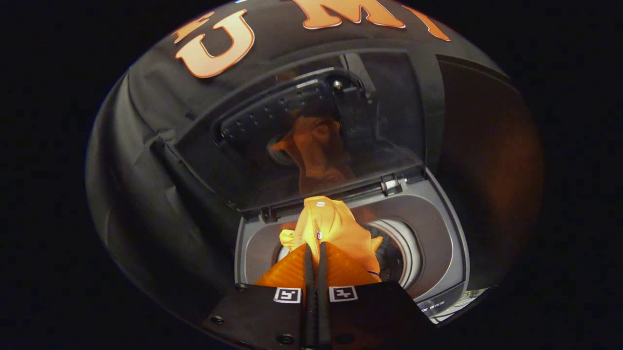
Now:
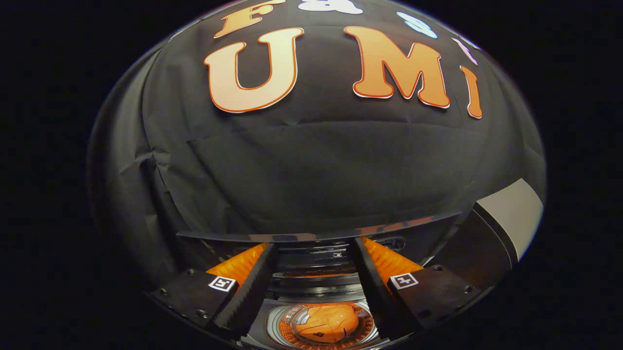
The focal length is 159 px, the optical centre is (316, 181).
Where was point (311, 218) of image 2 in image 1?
hidden
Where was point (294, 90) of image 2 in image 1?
[256, 42]
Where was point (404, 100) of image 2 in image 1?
[356, 24]
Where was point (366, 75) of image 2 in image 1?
[310, 15]
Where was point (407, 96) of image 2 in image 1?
[356, 21]
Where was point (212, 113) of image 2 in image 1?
[197, 84]
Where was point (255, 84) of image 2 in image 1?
[223, 51]
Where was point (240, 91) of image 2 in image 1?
[214, 59]
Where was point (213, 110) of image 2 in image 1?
[198, 81]
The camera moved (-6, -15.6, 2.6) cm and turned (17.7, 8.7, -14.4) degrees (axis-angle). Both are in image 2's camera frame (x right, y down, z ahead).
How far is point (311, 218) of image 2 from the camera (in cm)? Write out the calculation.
Match in image 1: hidden, so can't triangulate
Estimated depth ≈ 59.3 cm
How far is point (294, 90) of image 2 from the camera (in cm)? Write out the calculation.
Match in image 1: (256, 42)
Lens distortion: too large to triangulate
Estimated depth ≈ 36.6 cm
